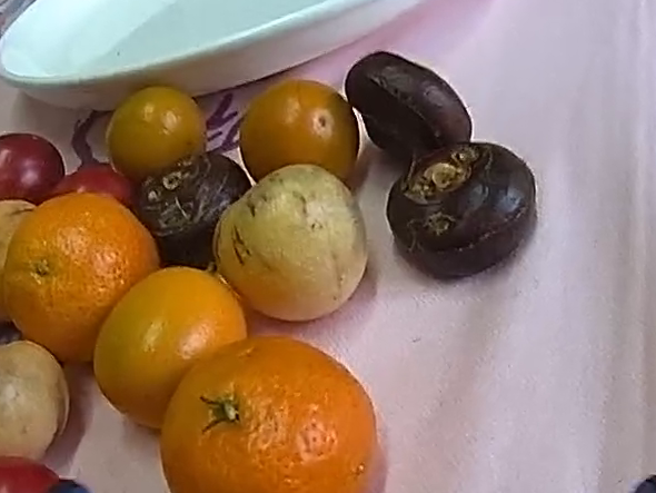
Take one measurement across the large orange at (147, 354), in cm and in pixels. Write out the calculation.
Physical size ~ 4.1 cm
Endpoints: (107, 397), (220, 279)
Size in the image = sqrt((220 - 107)**2 + (397 - 279)**2) = 163 px
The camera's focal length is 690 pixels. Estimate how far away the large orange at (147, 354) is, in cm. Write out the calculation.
Depth = focal length * physical size / size in the image = 690 * 4.1 / 163 = 17.4 cm
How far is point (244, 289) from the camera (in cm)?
17.0
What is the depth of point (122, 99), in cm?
24.4
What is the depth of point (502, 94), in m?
0.233
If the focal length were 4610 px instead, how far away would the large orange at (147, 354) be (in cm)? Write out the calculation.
Depth = focal length * physical size / size in the image = 4610 * 4.1 / 163 = 116.0 cm
